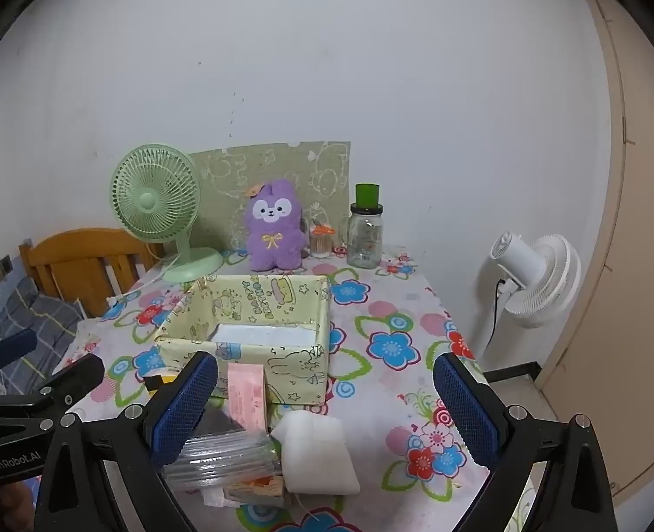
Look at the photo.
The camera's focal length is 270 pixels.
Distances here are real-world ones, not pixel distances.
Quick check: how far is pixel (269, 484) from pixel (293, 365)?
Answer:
About 121 mm, straight-line.
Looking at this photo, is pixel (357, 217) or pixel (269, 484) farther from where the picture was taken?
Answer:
The more distant is pixel (357, 217).
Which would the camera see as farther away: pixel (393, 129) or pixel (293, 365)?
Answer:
Pixel (393, 129).
